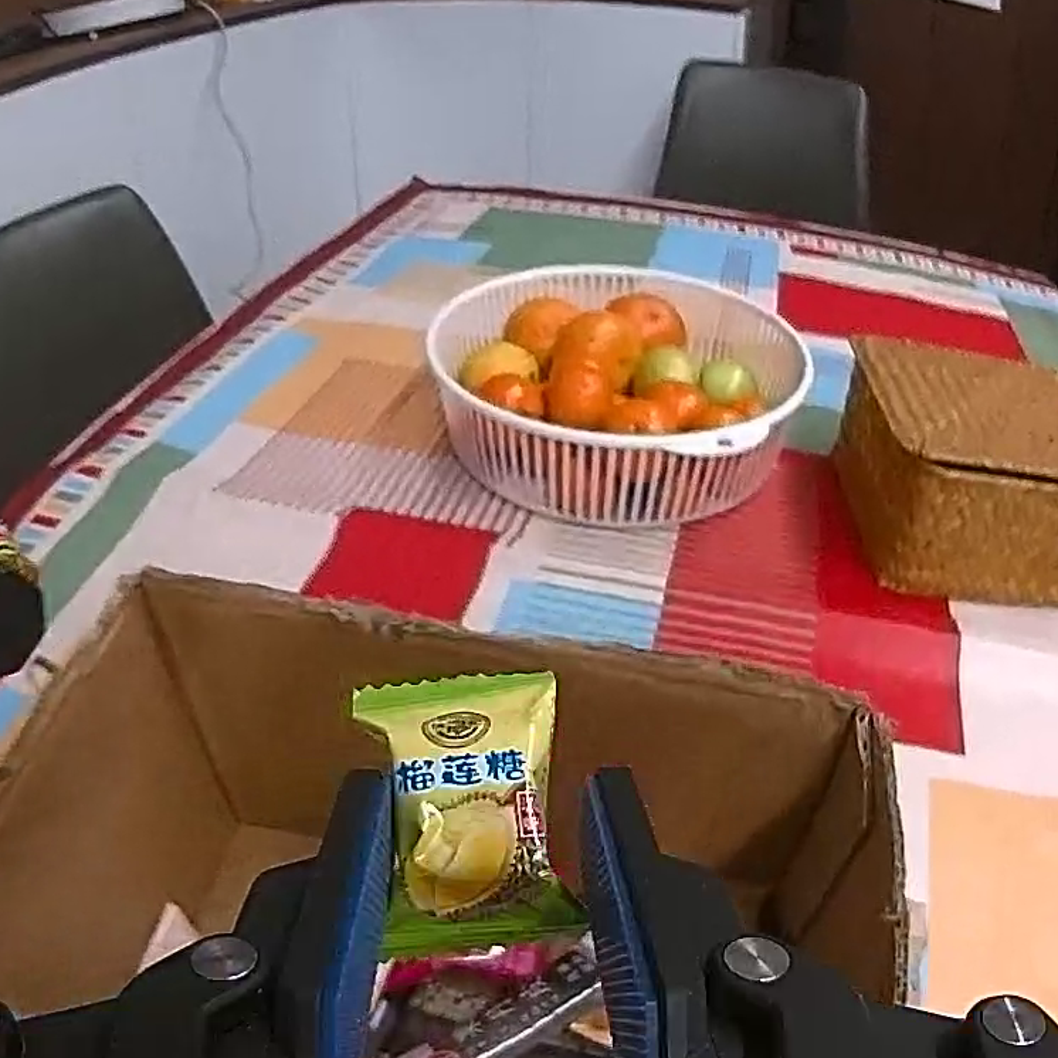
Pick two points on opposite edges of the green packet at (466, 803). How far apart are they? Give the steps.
Actual span ≈ 3.7 cm
Edge pixels: (451, 678), (484, 947)
Apparent span = √((484 - 451)² + (947 - 678)²) = 271 px
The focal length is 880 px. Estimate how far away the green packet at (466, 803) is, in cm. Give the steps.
Depth = focal length × actual span / apparent span = 880 × 3.7 / 271 = 12.0 cm
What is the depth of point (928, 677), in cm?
42.3
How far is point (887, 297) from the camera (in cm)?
83.0
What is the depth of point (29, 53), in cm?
109.1
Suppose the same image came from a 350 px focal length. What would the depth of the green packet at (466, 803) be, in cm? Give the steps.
Depth = focal length × actual span / apparent span = 350 × 3.7 / 271 = 4.8 cm
